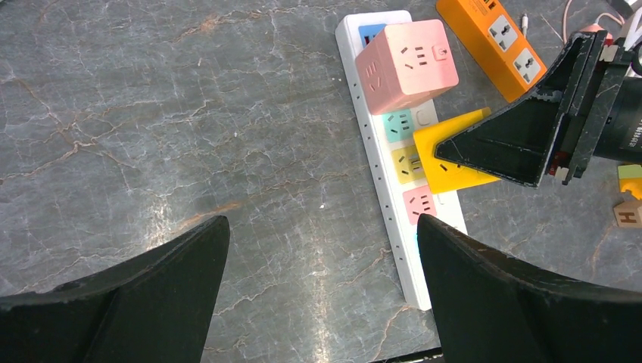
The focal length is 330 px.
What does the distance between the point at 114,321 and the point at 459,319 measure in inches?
3.75

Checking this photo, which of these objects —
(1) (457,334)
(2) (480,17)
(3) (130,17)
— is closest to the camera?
(1) (457,334)

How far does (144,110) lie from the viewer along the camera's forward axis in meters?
0.278

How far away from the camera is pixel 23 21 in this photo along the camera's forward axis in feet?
0.834

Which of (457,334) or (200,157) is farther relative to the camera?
(200,157)

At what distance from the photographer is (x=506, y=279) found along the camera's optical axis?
0.079m

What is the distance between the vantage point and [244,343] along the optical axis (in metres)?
0.291

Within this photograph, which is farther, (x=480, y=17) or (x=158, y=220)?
(x=480, y=17)

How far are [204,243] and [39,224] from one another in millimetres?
219

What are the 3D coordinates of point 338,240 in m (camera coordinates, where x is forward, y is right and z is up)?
(0.327, 0.012, -0.057)

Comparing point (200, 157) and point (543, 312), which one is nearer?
point (543, 312)

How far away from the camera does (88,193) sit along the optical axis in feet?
0.854

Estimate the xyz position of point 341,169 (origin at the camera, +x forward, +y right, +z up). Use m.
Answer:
(0.333, 0.016, 0.013)

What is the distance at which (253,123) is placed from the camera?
0.307 meters

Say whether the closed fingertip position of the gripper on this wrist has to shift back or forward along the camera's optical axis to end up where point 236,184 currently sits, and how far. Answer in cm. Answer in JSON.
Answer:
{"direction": "forward", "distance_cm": 14.9}

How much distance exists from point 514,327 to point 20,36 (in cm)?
36.4

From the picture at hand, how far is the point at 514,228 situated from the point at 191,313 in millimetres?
407

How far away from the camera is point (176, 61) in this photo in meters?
0.289

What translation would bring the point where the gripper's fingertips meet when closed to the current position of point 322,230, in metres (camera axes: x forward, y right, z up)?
(0.173, -0.002, -0.028)

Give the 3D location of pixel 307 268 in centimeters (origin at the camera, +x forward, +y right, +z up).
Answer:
(31.5, -1.8, -8.2)

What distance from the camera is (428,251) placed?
0.134 meters

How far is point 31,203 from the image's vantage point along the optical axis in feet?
0.813

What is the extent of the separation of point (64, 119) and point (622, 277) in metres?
0.692

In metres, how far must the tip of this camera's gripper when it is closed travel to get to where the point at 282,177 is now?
0.170

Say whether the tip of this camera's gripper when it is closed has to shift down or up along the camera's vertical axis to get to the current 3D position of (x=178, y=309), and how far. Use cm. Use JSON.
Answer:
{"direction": "down", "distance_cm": 2.0}

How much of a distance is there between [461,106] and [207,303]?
36.5cm

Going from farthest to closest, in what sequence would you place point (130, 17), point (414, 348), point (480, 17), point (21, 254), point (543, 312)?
1. point (480, 17)
2. point (414, 348)
3. point (130, 17)
4. point (21, 254)
5. point (543, 312)
